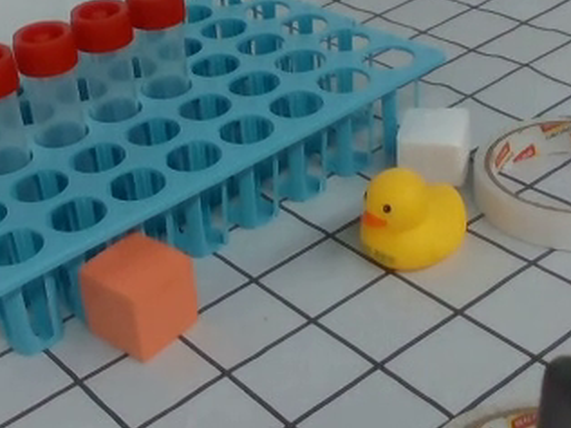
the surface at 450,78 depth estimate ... 25.4 in
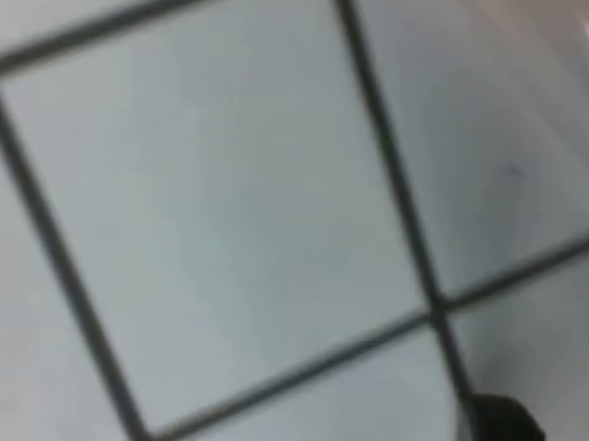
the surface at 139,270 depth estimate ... 4.4 in
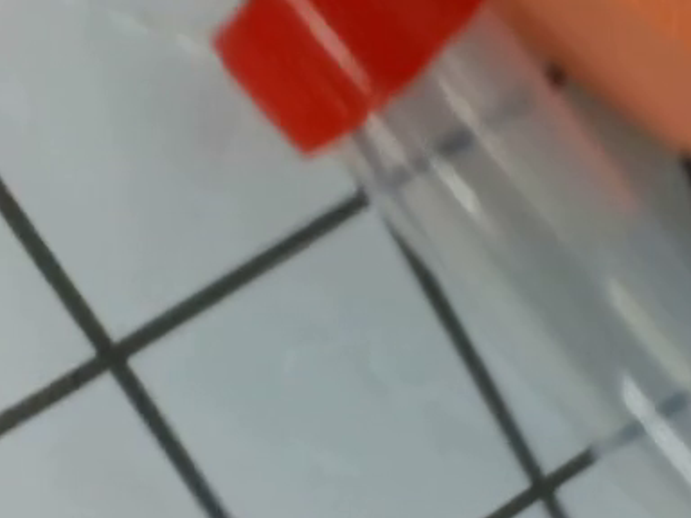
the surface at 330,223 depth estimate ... 5.5 in
